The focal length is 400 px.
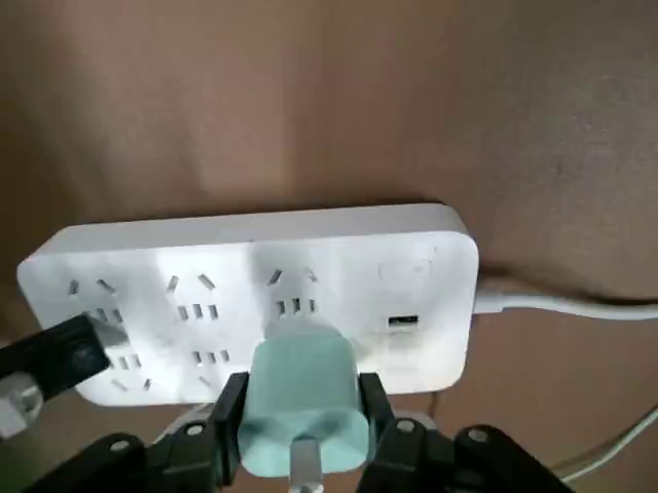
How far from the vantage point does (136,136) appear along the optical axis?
0.508ft

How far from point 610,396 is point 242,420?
0.23 metres

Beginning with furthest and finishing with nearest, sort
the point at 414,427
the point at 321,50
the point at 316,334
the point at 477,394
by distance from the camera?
the point at 477,394 > the point at 316,334 > the point at 321,50 > the point at 414,427

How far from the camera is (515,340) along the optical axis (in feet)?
0.70

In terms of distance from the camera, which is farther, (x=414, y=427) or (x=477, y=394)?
(x=477, y=394)

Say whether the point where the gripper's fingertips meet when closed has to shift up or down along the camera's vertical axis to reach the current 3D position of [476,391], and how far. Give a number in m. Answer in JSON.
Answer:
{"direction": "down", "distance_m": 0.030}

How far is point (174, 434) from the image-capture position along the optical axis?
10.5 cm

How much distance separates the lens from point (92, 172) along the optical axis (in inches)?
6.35

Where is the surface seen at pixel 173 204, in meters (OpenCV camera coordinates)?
(-0.067, -0.019, 0.169)

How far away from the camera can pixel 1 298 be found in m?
0.19

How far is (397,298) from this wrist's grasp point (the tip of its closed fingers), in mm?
50

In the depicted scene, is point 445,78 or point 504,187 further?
point 504,187

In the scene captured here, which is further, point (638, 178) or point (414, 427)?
point (638, 178)

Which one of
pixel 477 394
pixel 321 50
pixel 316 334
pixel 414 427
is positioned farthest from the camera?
pixel 477 394

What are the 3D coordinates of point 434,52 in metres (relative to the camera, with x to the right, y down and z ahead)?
(0.038, -0.071, 0.144)

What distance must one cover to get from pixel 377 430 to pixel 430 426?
0.02m

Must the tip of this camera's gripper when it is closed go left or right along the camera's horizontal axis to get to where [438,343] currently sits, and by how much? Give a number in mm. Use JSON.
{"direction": "right", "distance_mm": 56}

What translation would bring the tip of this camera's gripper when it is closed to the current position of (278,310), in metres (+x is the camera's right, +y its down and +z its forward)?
(-0.013, -0.029, 0.008)

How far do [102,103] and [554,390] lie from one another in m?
0.27

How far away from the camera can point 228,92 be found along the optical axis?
148mm

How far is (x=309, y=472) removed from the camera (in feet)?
0.39

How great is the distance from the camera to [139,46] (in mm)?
140

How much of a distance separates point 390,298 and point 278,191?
6.4 centimetres

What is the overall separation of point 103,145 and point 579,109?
7.40 inches

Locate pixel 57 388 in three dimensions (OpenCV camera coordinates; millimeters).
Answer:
(-105, 54, 152)

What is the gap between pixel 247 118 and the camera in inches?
6.02
